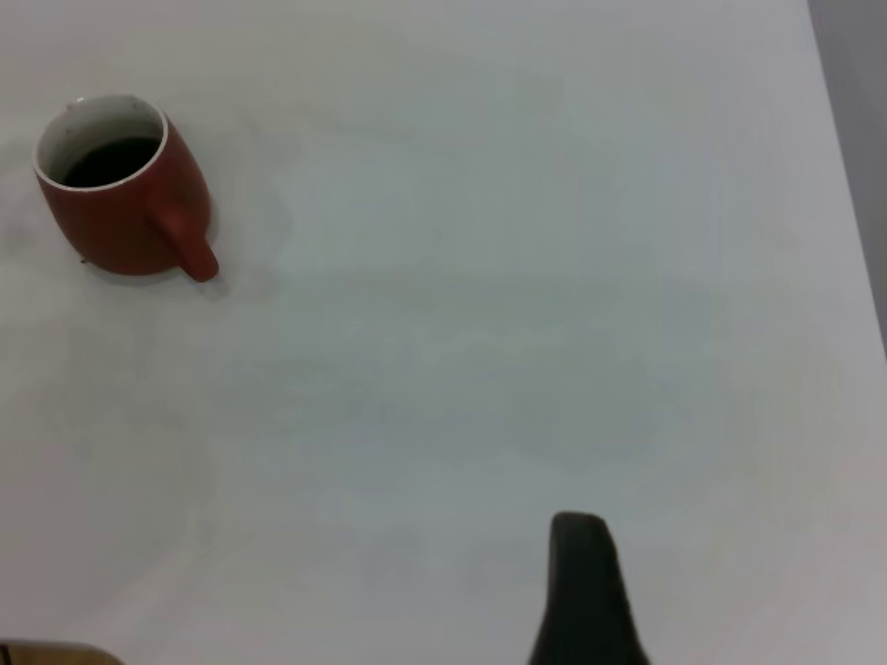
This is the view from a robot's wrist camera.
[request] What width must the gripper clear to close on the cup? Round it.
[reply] 0.09m
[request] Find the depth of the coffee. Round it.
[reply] 0.49m
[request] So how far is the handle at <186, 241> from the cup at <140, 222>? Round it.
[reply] 0.03m
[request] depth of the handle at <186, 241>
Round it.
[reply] 0.49m
